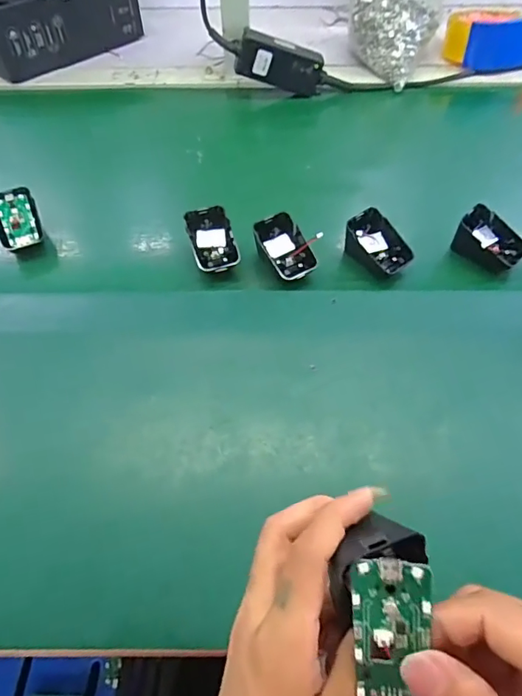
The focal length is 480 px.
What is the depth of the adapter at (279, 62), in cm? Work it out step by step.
Edge pixels: (239, 49), (321, 78)
Physical span ≈ 11.8 cm
Apparent span = √((321 − 239)² + (78 − 49)²) = 87 px
Depth = focal length × physical span ÷ apparent span = 480 × 11.8 ÷ 87 = 65.1 cm
